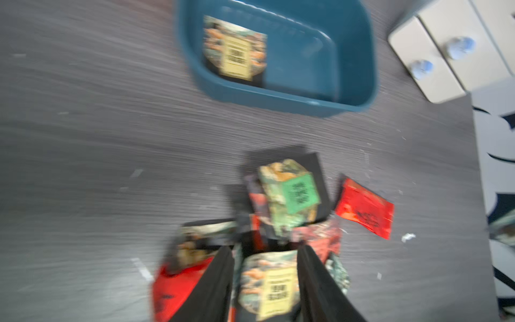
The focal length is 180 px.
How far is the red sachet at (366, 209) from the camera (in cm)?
27.8
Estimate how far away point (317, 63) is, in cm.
28.5
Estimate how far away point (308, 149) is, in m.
0.264
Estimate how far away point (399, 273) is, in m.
0.296
